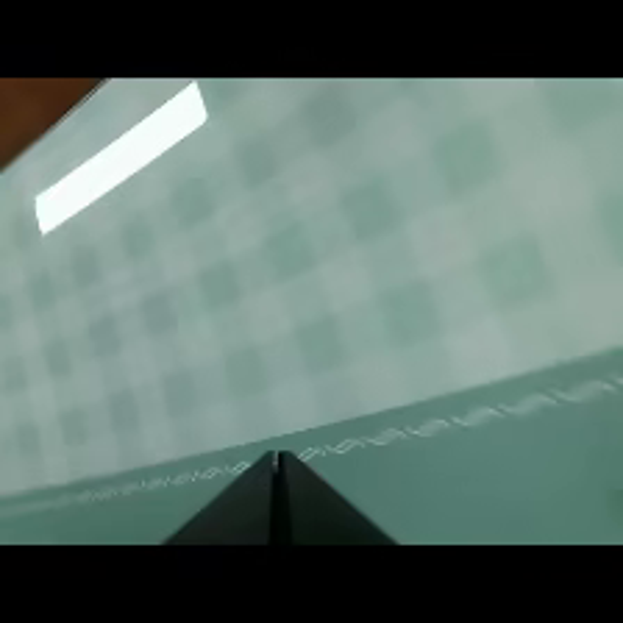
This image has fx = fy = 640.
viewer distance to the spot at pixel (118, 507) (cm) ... 64
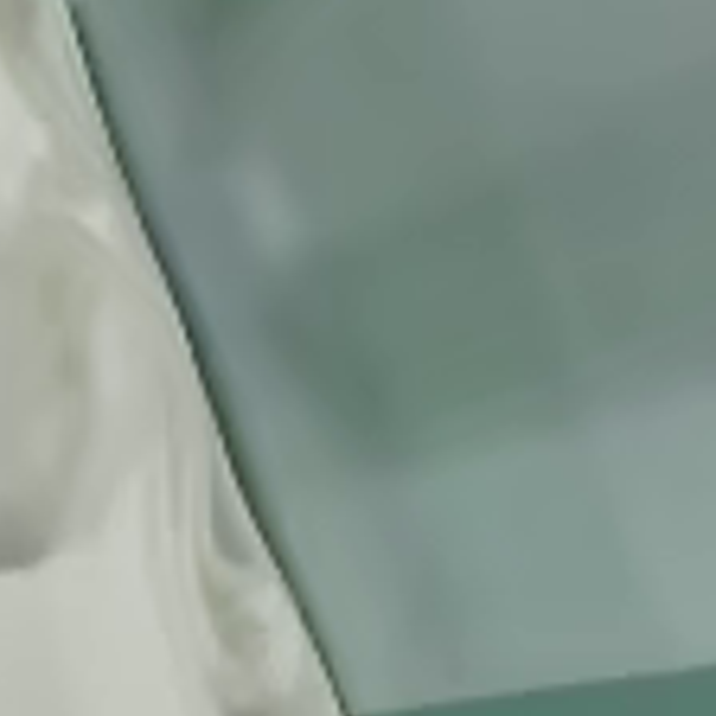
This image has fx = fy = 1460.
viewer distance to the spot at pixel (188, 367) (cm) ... 27
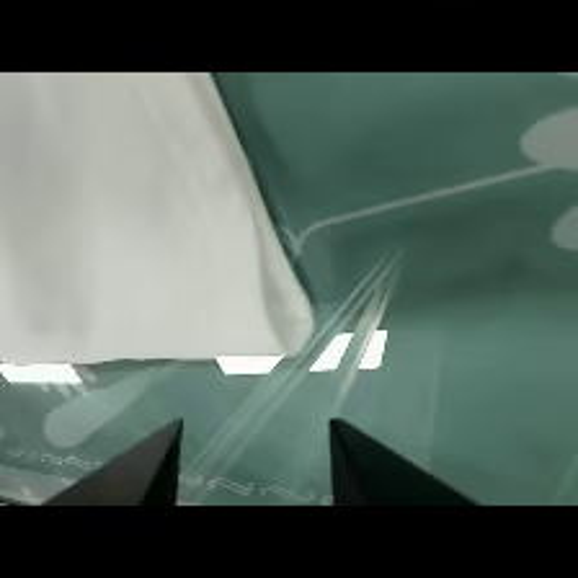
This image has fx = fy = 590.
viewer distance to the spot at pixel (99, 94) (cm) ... 19
